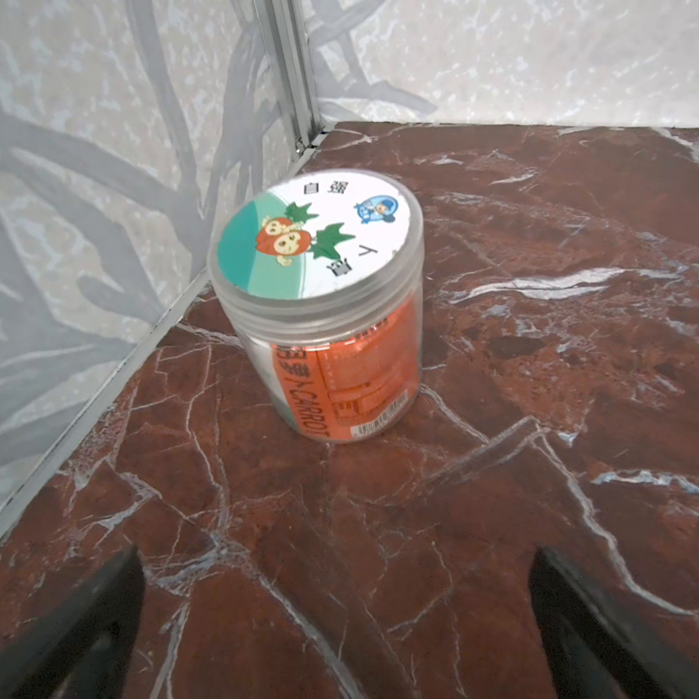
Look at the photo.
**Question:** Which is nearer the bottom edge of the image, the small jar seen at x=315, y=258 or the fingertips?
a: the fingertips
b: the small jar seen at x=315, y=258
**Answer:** a

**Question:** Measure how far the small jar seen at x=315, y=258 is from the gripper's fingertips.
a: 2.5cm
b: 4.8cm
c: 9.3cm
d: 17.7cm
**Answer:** c

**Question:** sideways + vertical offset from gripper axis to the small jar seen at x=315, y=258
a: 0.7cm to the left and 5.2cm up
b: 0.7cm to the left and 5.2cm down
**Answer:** a

